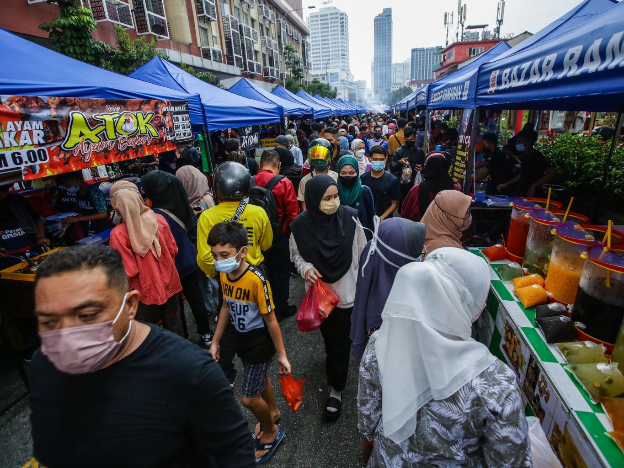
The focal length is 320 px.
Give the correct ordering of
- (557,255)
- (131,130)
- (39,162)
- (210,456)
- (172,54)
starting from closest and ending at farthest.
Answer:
(210,456), (557,255), (39,162), (131,130), (172,54)

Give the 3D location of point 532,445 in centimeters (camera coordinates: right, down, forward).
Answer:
(105, 101, 153)

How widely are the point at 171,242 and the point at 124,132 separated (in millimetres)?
1541

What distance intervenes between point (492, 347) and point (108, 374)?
2669 mm

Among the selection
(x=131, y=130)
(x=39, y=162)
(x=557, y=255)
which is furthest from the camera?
(x=131, y=130)

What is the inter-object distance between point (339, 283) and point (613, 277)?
1.64 meters

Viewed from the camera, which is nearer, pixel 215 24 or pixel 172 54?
pixel 172 54

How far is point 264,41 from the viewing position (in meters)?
34.0

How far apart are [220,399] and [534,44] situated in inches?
165

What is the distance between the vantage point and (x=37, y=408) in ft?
3.36

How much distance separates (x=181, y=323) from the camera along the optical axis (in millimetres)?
3304

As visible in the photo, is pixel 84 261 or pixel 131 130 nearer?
pixel 84 261

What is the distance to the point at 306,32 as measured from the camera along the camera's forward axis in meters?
56.0

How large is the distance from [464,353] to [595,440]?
0.69 m

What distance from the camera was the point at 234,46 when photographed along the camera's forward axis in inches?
1012

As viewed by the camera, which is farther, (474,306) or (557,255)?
(557,255)

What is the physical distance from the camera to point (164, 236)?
294cm

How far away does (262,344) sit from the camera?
2.33 meters

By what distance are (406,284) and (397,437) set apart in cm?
62

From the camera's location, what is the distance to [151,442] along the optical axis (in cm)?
102

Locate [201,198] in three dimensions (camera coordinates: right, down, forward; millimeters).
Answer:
(-1527, -491, 4387)

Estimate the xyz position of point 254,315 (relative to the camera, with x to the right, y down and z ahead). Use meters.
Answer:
(-0.41, 0.58, 2.29)

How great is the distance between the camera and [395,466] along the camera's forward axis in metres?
1.43
